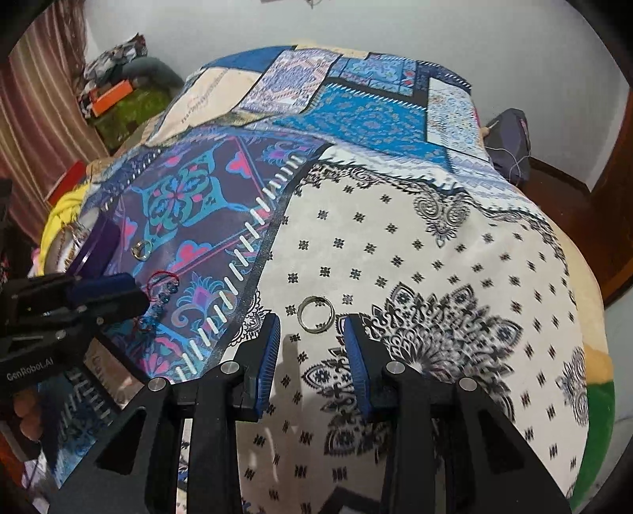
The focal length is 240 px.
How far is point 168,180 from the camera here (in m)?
0.204

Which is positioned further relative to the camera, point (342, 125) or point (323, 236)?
point (342, 125)

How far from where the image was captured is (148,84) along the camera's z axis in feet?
3.296

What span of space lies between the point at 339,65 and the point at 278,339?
60.5 cm

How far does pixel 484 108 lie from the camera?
879 mm

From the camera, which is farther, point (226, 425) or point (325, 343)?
point (325, 343)

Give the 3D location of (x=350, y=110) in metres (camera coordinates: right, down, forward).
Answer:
(0.080, -0.288, 0.399)

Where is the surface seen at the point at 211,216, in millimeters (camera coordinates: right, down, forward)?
(-74, -34, 172)

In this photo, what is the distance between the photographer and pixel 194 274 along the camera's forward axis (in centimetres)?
16.2

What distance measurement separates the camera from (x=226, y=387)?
67mm

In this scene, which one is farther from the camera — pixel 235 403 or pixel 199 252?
pixel 199 252

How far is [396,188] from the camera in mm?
162

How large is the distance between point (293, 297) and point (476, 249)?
121 mm

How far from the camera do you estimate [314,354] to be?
12.7 centimetres

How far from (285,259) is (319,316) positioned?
0.140 ft

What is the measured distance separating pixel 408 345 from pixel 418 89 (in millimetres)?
545

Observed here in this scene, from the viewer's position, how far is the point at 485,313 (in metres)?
0.095
